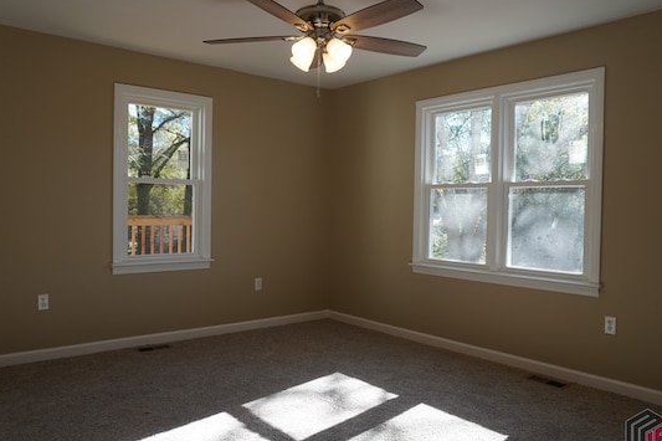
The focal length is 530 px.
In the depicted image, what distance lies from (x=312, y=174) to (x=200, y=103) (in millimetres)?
1412

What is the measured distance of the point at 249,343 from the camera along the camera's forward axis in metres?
4.60

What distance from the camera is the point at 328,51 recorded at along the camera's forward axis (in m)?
2.97

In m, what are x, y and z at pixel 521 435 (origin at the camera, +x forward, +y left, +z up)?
(2.82, -1.02, -1.15)

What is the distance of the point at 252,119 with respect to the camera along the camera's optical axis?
5.11m

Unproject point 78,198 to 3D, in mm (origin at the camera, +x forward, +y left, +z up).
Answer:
(4143, 1981, 176)

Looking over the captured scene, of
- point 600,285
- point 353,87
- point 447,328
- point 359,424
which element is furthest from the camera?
point 353,87

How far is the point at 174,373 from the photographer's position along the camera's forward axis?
3.77 m

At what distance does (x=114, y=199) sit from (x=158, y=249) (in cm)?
59

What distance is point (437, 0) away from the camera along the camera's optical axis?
3.23 metres

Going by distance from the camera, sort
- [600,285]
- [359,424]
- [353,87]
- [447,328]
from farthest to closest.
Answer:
[353,87]
[447,328]
[600,285]
[359,424]

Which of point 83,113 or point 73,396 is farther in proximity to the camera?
point 83,113

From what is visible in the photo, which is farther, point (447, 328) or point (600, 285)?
point (447, 328)

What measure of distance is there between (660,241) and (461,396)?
1.58m

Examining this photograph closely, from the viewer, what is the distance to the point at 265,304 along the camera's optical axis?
5259mm

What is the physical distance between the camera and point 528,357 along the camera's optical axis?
3.98m

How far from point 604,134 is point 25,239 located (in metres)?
4.19

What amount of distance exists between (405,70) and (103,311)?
3347 mm

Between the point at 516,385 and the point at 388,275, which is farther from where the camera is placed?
the point at 388,275

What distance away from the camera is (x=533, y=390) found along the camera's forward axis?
3516mm

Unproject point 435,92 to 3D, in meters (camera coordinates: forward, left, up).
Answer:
(4.63, -0.91, 1.12)

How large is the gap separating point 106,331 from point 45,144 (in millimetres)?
1543

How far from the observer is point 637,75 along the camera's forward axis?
3.40 m
